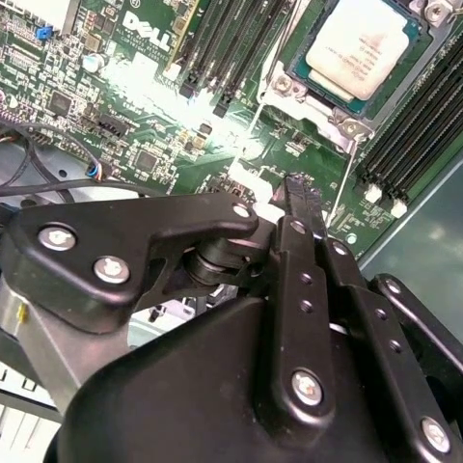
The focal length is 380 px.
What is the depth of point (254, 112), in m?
0.226
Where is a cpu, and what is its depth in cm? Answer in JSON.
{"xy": [360, 47], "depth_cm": 19.8}
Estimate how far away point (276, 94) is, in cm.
21.2
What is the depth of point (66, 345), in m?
0.065
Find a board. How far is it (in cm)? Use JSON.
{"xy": [141, 105], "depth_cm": 22.5}
